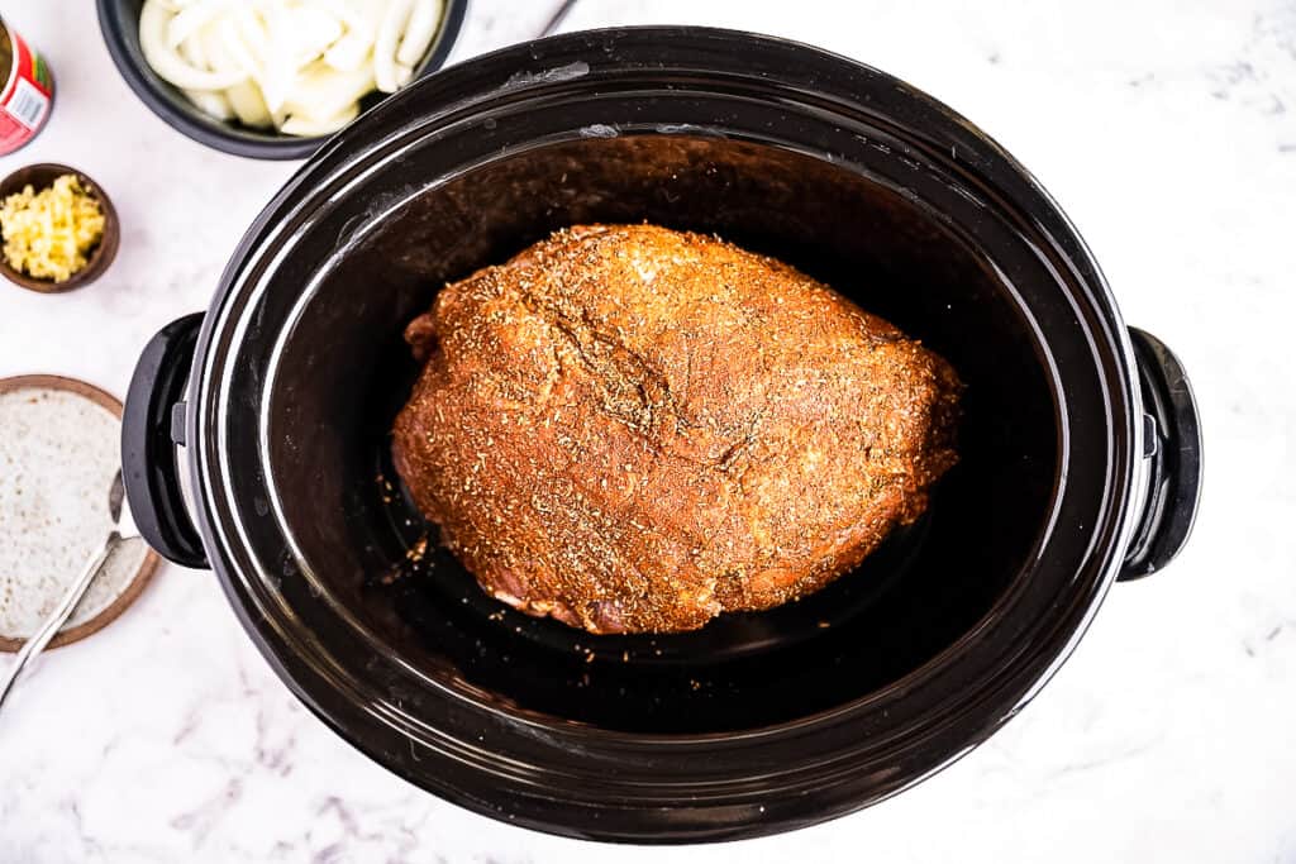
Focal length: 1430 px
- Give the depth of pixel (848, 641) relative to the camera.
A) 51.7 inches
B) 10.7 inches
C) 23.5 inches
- C)
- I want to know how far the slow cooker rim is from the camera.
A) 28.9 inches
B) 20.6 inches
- B)
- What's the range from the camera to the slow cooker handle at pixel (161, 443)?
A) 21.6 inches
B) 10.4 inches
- A)
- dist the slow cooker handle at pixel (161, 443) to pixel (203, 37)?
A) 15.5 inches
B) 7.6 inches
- B)
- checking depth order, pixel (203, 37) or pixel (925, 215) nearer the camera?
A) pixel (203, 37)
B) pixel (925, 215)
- B)
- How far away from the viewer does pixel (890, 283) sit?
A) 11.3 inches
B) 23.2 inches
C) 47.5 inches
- B)
